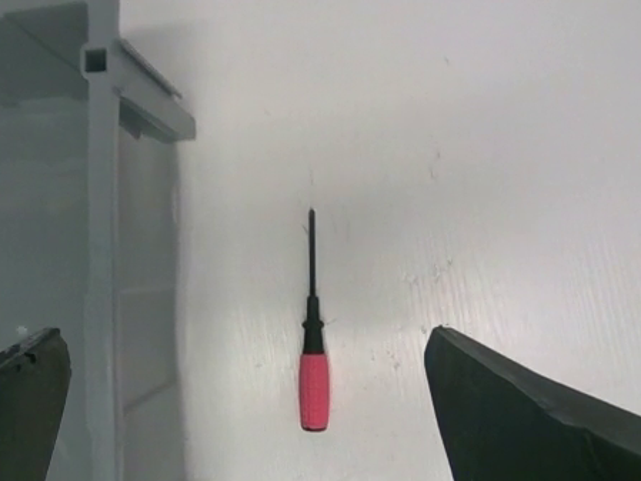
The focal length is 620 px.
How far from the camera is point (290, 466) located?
0.456 m

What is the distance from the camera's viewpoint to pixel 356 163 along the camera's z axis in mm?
466

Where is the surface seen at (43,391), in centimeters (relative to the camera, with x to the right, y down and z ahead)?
(-5.8, 3.2, 12.2)

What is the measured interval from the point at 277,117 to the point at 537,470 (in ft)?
1.326

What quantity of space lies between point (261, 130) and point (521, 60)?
195 mm

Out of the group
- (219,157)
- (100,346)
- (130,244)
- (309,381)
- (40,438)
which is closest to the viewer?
(40,438)

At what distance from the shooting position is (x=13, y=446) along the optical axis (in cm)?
10.5

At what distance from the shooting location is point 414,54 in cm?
46.8

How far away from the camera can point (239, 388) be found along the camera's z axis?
461mm

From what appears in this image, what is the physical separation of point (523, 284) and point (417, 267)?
7.5 cm

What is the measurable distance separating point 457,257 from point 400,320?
62mm

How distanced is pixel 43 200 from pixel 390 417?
31.9 centimetres

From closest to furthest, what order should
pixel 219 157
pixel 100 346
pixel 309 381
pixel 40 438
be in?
pixel 40 438
pixel 100 346
pixel 309 381
pixel 219 157

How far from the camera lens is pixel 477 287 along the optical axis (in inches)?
17.98

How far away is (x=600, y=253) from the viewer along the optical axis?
0.454 meters

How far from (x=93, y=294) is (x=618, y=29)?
1.326ft

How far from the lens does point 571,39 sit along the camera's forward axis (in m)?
0.463

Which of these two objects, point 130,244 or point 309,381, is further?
point 309,381

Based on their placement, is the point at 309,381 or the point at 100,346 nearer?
the point at 100,346

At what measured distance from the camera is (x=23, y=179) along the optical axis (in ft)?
1.558

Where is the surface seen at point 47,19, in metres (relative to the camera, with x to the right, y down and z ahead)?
(-0.150, -0.121, 0.323)

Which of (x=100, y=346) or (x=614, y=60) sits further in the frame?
(x=614, y=60)

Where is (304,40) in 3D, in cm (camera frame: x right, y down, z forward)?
(-1.3, -15.2, 47.3)
